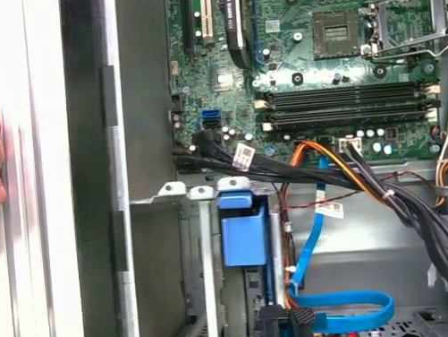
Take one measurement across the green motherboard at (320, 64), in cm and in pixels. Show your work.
Actual size ≈ 24.6 cm
Edges: (169, 64), (435, 64)
Apparent size = 435 - 169 = 266 px
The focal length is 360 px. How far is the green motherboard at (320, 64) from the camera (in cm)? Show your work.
Distance from the camera = focal length × actual size / apparent size = 360 × 24.6 / 266 = 33.3 cm
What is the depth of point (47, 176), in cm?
37.0
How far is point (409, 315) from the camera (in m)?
0.33
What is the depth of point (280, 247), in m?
0.20
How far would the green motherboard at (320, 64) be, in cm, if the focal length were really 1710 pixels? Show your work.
Distance from the camera = focal length × actual size / apparent size = 1710 × 24.6 / 266 = 158.1 cm
